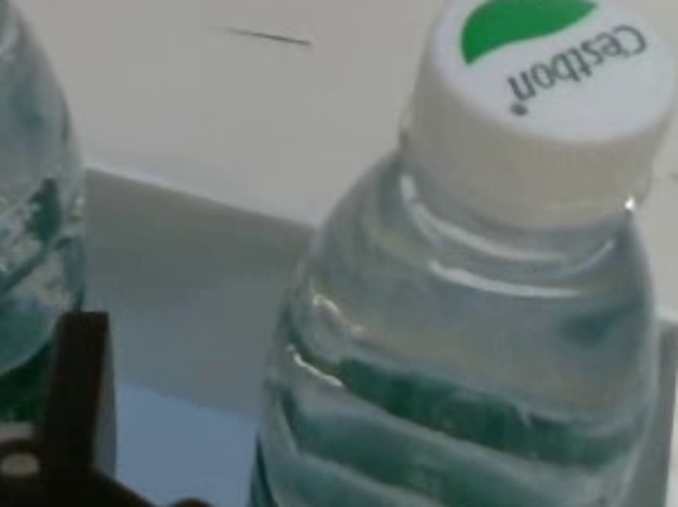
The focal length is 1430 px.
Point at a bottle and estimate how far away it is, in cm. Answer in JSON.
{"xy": [465, 353], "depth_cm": 20.4}
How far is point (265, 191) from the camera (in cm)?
42.7
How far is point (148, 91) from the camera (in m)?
0.46
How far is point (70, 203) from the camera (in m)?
0.25
